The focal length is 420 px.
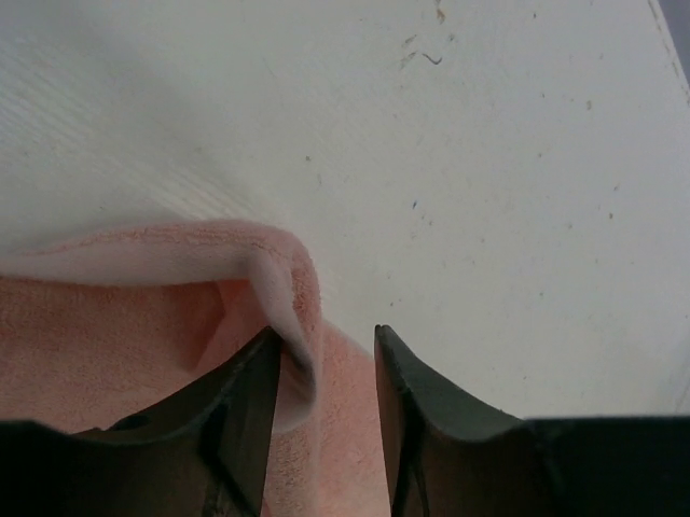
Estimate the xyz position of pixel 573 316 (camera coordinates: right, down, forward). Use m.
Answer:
(0.200, 0.049, 0.377)

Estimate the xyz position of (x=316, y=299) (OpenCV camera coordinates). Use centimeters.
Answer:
(-1.8, 2.0, 21.8)

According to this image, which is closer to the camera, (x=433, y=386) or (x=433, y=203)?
(x=433, y=386)

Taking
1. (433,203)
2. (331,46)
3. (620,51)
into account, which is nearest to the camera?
(331,46)

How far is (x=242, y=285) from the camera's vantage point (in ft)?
0.616

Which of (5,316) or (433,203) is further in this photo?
(433,203)

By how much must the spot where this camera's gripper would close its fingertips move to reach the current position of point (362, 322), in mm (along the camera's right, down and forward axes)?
(15, 11, 101)

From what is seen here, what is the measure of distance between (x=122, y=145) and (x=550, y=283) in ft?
1.064

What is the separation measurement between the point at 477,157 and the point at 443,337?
126mm

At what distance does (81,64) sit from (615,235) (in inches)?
17.30

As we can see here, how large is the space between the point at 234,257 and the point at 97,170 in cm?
6.5

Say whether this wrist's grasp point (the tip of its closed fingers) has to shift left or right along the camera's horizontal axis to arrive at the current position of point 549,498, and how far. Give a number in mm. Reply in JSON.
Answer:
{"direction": "right", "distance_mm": 23}

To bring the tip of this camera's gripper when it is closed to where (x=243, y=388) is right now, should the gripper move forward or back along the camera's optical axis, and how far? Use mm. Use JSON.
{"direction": "back", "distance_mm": 55}

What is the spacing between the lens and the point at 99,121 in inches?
6.59

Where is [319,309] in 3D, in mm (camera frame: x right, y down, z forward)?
(-17, 25, 221)

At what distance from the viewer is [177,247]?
16.9cm

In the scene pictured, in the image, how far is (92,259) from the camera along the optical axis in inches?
6.24

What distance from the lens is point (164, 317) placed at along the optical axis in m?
0.181

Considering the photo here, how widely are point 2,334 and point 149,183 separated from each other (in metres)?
0.078

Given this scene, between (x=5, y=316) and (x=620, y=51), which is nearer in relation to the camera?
(x=5, y=316)

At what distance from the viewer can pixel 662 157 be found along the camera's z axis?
0.446 m

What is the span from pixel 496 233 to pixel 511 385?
126mm

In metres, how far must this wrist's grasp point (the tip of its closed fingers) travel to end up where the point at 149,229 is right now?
0.085

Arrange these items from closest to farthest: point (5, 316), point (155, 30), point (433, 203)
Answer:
point (5, 316) < point (155, 30) < point (433, 203)

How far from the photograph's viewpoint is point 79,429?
0.168 m

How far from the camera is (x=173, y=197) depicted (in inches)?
7.29

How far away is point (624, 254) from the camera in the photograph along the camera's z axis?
419 millimetres
